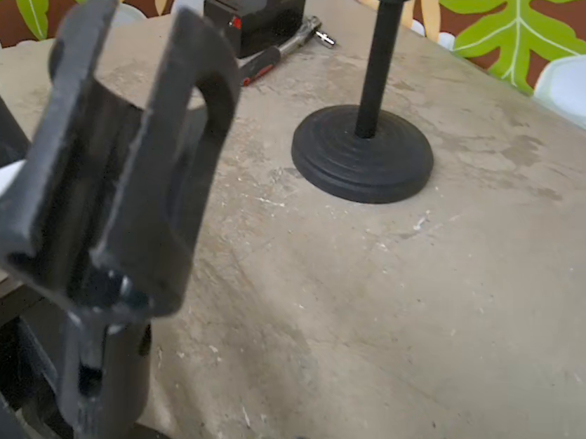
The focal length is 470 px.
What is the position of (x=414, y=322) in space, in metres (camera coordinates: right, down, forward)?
(0.069, 0.059, 0.324)

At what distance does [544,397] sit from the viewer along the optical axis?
30.5 cm

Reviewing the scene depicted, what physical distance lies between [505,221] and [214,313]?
0.761 ft

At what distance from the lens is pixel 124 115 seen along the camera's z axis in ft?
0.279

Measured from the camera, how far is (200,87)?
0.086 metres

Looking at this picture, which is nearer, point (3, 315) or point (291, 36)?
point (3, 315)

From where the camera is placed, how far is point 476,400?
11.62 inches

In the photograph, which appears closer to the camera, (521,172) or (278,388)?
(278,388)

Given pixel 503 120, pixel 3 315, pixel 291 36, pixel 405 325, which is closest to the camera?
pixel 3 315

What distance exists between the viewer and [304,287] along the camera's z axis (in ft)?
1.078

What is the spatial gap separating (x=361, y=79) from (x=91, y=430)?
0.479m

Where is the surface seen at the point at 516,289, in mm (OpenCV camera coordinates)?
(136, 41, 357)

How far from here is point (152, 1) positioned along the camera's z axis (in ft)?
2.102

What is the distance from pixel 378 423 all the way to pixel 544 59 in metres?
0.440

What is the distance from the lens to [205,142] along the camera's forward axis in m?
0.091

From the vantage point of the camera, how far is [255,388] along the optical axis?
0.272 metres

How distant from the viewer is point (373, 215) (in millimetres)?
388

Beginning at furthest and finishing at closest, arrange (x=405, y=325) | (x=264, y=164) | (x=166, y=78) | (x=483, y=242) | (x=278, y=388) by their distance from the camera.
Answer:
1. (x=264, y=164)
2. (x=483, y=242)
3. (x=405, y=325)
4. (x=278, y=388)
5. (x=166, y=78)

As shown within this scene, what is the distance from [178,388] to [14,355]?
0.355 feet

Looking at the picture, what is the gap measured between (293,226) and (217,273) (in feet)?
0.238

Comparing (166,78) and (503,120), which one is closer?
(166,78)

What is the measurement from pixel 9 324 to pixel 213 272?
0.558 feet

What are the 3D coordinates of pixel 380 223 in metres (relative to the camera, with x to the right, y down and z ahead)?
(0.059, 0.002, 0.382)
